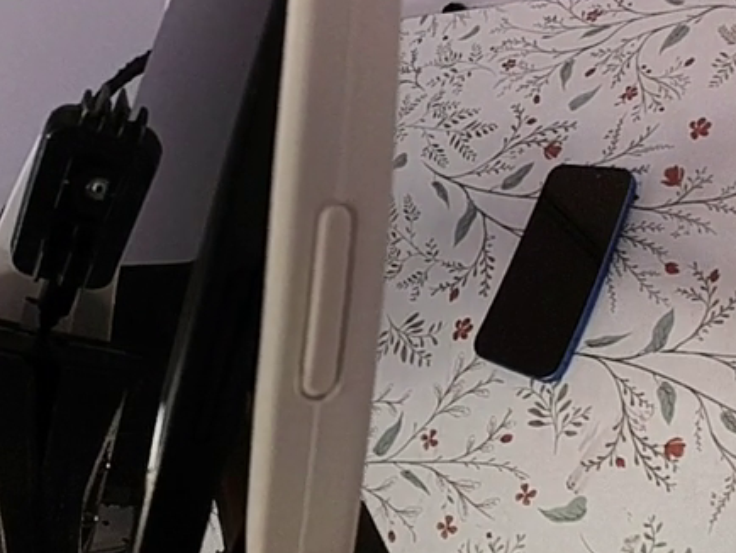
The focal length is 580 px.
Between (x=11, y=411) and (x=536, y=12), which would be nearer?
(x=11, y=411)

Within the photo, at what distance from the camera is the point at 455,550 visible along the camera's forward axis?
31.9 centimetres

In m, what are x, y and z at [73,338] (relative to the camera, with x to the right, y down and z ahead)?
(-0.089, 0.020, 0.161)

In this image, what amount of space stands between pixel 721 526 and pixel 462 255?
0.878 ft

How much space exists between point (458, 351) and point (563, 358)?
8.5cm

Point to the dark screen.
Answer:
(211, 161)

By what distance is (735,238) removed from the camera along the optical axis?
0.287m

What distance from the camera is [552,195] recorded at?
0.386 m

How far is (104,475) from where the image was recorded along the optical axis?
0.124 m

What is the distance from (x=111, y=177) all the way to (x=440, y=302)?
1.040 ft

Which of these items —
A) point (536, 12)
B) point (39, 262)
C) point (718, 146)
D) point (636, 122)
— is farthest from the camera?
point (536, 12)

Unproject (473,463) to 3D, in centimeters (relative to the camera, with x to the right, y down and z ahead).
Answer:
(6.6, 11.5, 34.1)

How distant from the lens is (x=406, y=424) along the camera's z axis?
392 mm

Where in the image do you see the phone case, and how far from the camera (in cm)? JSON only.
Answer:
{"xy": [324, 246], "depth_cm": 5.0}

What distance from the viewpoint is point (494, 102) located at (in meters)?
0.488

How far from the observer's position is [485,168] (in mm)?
458

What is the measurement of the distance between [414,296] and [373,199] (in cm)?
40.0

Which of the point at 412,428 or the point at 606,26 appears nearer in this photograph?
the point at 412,428

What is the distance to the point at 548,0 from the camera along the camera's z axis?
0.500 m
